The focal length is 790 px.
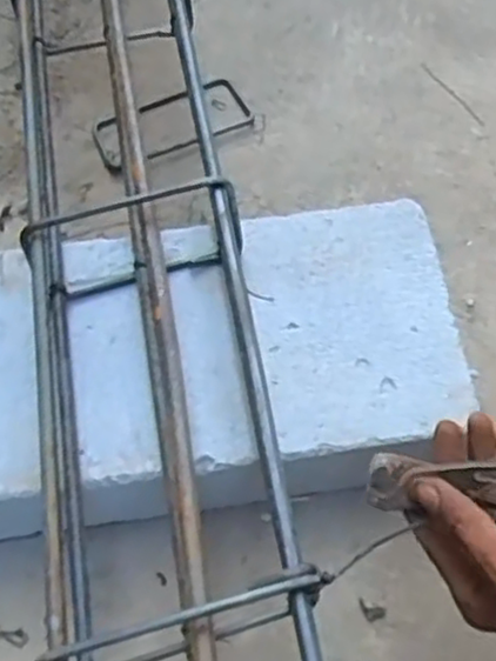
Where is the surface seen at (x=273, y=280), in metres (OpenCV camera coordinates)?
(0.019, -0.036, 0.570)

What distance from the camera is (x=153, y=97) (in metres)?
0.78

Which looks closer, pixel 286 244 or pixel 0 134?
pixel 286 244

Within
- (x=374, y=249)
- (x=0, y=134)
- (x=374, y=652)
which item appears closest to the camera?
(x=374, y=652)

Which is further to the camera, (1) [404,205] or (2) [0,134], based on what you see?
(2) [0,134]

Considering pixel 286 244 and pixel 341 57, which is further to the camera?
pixel 341 57

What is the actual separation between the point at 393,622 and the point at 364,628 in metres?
0.02

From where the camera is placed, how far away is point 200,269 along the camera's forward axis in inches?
22.74

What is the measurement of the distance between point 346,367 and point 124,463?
0.16m

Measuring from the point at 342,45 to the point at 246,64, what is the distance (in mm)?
98

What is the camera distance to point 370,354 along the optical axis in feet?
1.75

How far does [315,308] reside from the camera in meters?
0.56

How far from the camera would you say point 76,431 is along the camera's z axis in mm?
514

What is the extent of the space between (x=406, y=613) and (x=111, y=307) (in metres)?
0.29

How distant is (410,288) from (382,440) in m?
0.12

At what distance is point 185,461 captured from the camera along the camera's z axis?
1.468 ft

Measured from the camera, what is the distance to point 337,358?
53.4cm

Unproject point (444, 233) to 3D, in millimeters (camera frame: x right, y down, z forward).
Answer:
(169, -83, 667)

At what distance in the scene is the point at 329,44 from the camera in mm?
790

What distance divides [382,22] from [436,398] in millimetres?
456

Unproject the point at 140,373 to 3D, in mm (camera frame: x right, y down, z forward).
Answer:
(-71, 29, 541)

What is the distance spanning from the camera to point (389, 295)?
55.4 centimetres

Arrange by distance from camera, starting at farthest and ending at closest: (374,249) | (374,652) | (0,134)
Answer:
(0,134) → (374,249) → (374,652)
